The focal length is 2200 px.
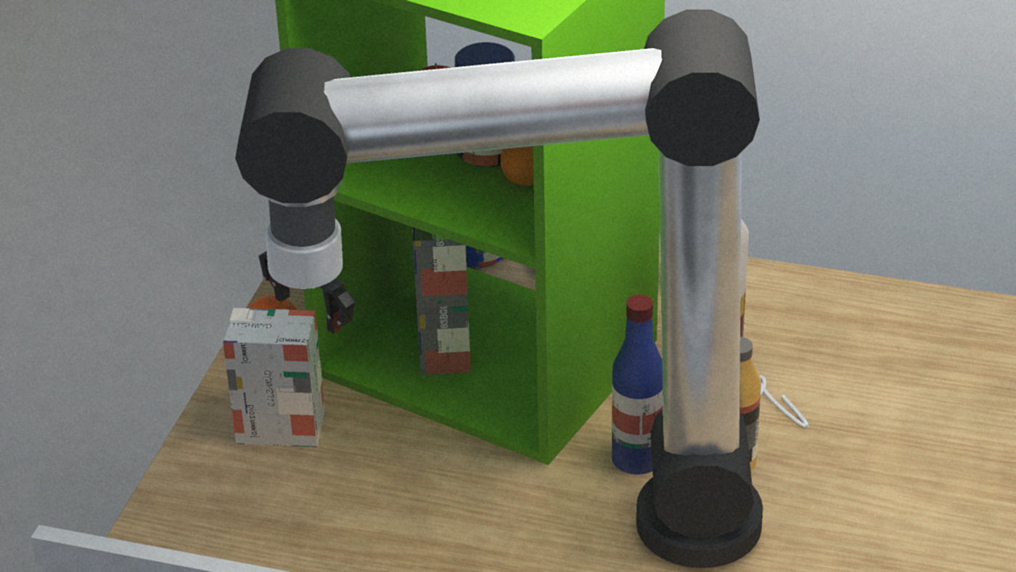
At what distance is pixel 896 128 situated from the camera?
313.8cm

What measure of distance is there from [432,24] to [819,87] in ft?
1.893

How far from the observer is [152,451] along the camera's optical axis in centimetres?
384.2

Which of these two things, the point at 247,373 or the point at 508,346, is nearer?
the point at 247,373

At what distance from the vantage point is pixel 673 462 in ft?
7.843

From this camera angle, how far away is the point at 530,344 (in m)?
2.753

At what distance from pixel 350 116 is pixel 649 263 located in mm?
642

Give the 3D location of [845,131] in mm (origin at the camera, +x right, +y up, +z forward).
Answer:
(486, 222, 3164)

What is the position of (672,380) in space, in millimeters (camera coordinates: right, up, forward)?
(175, -100, 2339)

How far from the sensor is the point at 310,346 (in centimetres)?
255.5

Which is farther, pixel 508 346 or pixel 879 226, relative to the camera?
pixel 879 226

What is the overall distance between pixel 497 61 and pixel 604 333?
35.6 cm

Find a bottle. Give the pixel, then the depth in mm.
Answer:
(636, 390), 2498 mm

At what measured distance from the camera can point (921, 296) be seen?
283.4cm

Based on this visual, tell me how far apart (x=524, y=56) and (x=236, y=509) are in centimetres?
97.5

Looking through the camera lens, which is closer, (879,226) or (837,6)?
(837,6)

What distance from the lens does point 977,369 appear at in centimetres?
271.5

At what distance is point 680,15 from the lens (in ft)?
7.090
